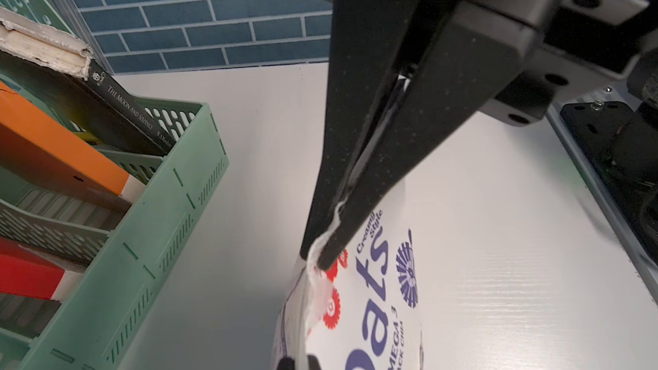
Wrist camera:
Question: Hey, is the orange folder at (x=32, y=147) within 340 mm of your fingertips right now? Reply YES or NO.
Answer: YES

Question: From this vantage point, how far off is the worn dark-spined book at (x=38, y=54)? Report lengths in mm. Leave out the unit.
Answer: 219

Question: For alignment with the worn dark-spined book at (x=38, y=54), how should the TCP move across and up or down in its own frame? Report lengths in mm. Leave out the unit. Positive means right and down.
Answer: [-170, -54]

